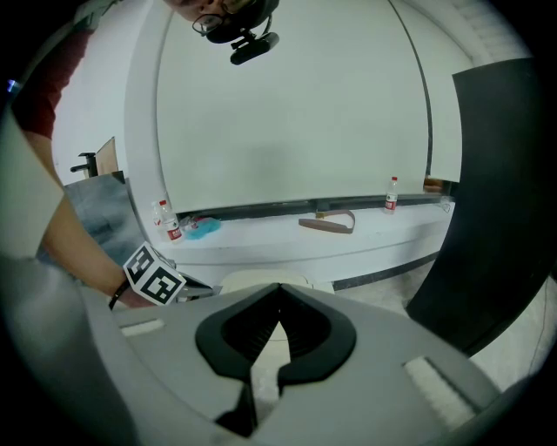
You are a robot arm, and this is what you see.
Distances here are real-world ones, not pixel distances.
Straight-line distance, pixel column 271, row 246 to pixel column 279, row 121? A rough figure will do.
approximately 557mm
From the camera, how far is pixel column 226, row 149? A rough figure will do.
approximately 549mm
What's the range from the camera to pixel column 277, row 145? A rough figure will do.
approximately 554mm
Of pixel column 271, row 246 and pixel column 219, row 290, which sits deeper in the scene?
pixel column 271, row 246
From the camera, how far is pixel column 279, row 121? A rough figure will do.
approximately 511mm
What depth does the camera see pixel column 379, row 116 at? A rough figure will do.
approximately 482mm
